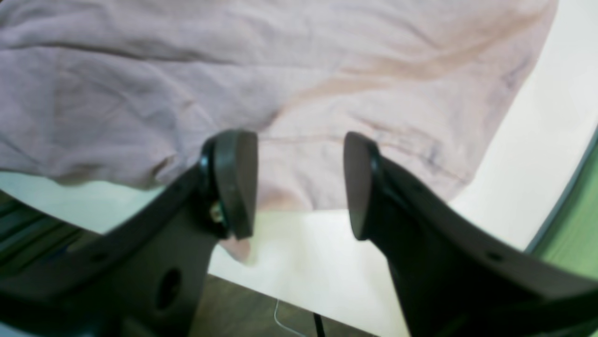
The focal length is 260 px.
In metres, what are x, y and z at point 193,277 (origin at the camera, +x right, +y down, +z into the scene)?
(-0.033, 0.034, 0.080)

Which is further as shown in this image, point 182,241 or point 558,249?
point 558,249

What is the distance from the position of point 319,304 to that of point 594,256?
245 mm

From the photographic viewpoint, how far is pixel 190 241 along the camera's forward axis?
0.077 m

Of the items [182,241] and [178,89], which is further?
[178,89]

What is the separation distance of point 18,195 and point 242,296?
0.927 meters

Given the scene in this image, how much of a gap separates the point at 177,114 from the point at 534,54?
24.5 cm

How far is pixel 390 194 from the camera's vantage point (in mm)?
79

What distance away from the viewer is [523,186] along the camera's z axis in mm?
196

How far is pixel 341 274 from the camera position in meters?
0.199

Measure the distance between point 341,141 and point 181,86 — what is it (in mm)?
107

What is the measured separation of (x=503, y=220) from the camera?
0.201 meters

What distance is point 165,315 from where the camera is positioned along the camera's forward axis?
0.066 meters

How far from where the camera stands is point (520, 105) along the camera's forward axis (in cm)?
18.2

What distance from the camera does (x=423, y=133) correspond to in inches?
7.06

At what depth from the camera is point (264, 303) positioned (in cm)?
98.4

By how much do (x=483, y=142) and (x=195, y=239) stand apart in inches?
7.91

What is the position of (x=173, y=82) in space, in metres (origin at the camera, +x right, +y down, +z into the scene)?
(-0.078, -0.053, 0.157)

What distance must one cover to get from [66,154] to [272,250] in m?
0.148

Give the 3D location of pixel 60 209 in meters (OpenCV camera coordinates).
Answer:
(-0.159, 0.027, 0.168)
